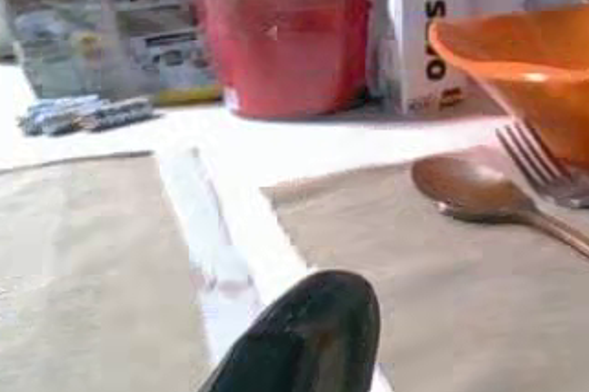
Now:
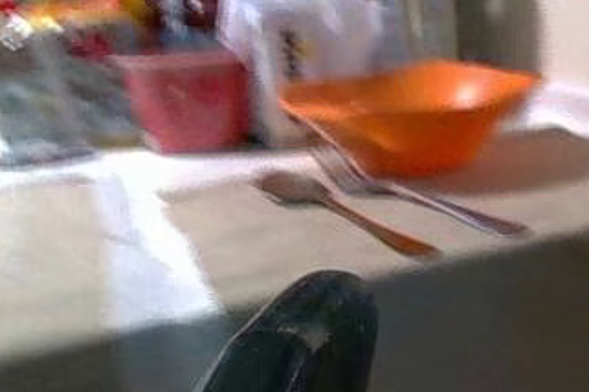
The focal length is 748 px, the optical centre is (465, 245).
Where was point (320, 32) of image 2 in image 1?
out of view
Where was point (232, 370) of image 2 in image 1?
on the gripper
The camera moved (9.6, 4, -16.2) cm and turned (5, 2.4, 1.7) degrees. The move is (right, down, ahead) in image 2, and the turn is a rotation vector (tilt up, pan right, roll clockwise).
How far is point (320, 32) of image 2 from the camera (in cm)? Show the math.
Same point in image 1: out of view, so can't triangulate
Depth ≈ 58.1 cm
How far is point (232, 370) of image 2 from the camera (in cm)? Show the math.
Same point in image 1: it moves with the camera, so can't triangulate
Depth ≈ 7.2 cm
